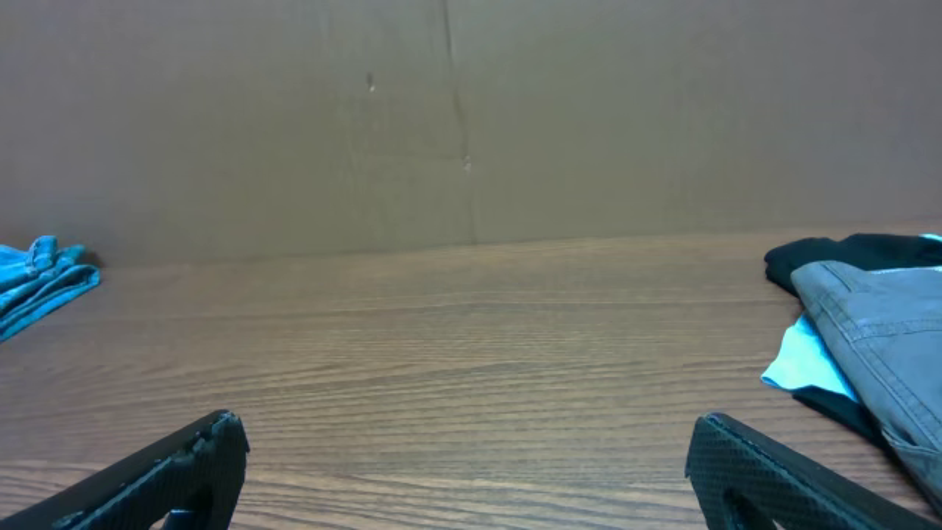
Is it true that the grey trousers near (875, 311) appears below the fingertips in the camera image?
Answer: No.
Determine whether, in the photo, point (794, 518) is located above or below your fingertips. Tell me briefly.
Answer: In the photo, point (794, 518) is below the fingertips.
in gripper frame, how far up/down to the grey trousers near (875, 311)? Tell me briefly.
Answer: Move 99 mm down.
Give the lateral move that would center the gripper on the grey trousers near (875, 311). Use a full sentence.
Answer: Taken left-right from the claw, the grey trousers are located 288 mm right.
